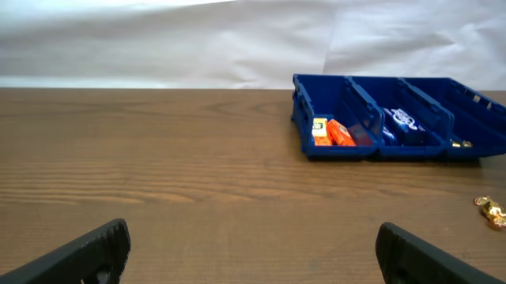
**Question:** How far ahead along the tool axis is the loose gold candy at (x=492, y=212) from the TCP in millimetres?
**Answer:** 178

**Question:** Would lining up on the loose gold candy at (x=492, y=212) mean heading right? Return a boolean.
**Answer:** true

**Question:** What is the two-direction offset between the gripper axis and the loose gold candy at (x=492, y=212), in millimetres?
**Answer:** 277 right / 133 down

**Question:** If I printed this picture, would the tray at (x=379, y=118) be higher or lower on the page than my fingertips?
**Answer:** higher

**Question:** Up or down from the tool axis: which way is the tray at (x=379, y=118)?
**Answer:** down

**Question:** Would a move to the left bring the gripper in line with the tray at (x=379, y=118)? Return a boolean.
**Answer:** false

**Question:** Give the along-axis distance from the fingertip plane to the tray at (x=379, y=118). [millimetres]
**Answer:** 268

